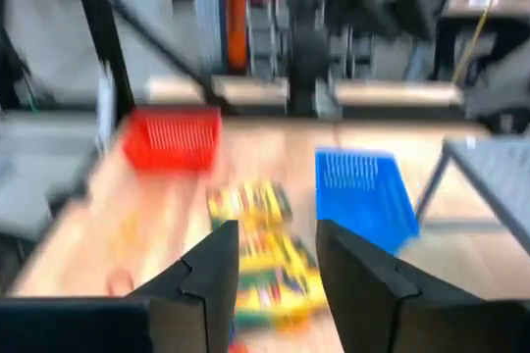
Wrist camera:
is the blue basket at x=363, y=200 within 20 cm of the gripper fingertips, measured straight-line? no
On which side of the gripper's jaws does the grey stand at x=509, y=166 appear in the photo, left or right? right
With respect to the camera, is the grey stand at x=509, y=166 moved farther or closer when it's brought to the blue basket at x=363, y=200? farther
